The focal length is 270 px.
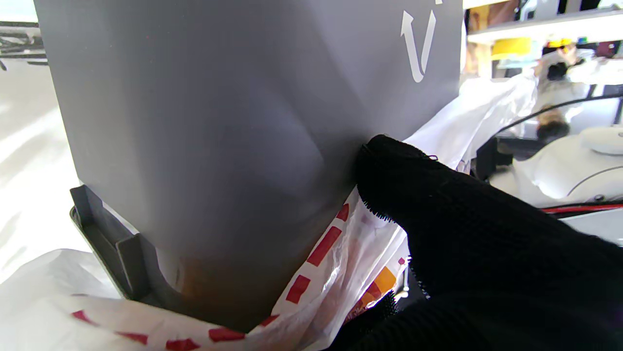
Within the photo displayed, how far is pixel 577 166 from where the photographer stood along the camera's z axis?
22.9 centimetres

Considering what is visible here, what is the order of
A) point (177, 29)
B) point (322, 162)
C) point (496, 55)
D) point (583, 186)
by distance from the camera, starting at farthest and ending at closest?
1. point (496, 55)
2. point (583, 186)
3. point (322, 162)
4. point (177, 29)

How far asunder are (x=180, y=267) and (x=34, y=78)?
352 millimetres

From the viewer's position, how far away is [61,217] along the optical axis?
0.977ft

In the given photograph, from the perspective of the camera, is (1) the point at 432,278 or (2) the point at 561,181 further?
(2) the point at 561,181

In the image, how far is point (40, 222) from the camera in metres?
0.286

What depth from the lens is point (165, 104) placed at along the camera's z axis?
0.063 metres

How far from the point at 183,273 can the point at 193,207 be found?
0.021 meters

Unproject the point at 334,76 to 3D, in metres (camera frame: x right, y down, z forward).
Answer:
(0.011, -0.034, 0.091)

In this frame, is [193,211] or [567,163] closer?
[193,211]

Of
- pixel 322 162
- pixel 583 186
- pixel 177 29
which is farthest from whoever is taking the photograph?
pixel 583 186

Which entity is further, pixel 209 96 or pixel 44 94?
pixel 44 94

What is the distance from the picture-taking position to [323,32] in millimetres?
85

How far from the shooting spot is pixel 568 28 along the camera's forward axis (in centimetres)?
126.6

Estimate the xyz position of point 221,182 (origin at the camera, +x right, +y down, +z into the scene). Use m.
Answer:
(-0.021, 0.001, 0.071)

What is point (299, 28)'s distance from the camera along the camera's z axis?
0.078 m

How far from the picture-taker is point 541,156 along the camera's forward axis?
0.831ft

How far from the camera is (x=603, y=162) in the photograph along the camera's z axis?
221 millimetres

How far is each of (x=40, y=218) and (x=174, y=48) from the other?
0.349m

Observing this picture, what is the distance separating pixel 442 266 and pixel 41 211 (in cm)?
38.9

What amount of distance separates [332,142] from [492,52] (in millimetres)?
2110

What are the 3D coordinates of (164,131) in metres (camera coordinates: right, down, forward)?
(-0.033, -0.011, 0.064)

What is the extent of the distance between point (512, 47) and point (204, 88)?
2.056 metres
